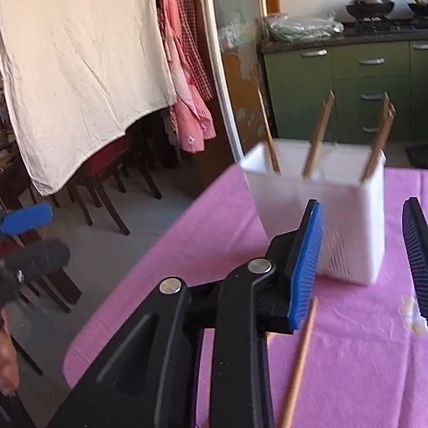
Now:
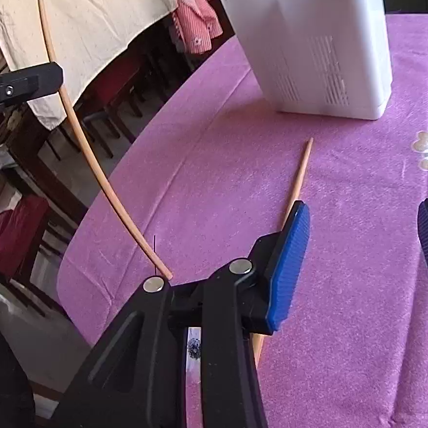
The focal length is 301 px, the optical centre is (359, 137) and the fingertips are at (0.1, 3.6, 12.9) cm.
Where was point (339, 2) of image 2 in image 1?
[352, 210]
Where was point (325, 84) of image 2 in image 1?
[331, 257]
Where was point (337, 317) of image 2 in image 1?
out of view
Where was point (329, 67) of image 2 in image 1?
[336, 247]
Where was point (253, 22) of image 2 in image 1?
[272, 202]
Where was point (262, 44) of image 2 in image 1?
[278, 218]
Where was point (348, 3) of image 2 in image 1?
[359, 213]
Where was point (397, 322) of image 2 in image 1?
out of view
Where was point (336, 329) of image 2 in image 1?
out of view
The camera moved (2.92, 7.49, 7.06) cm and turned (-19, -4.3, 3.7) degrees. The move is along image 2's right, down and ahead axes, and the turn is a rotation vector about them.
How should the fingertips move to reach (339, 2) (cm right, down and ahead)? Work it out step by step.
In image 1: (352, 210)
Lens distortion: too large to triangulate
Depth ≈ 20.5 cm
Right of the camera ≈ -1.5 cm
Down from the camera ≈ -9.9 cm
From the fingertips = (right, down, depth) - fingertips = (-1.5, -9.9, 20.5) - (0.1, 3.6, 12.9) = (-1.6, -13.5, 7.6) cm
If I closed now, would that point be between the fingertips? no
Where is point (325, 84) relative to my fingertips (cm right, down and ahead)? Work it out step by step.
In image 1: (331, 257)
Lens distortion: too large to triangulate
Depth ≈ 27.5 cm
Right of the camera = (x - centre x) · depth / focal length = (325 - 359) · 27.5 / 301 = -3.1 cm
Down from the camera = (y - centre y) · depth / focal length = (84 - 137) · 27.5 / 301 = -4.8 cm
From the fingertips = (right, down, depth) - fingertips = (-3.1, -4.8, 27.5) - (0.1, 3.6, 12.9) = (-3.2, -8.4, 14.6) cm
If I closed now, would that point be between the fingertips? no
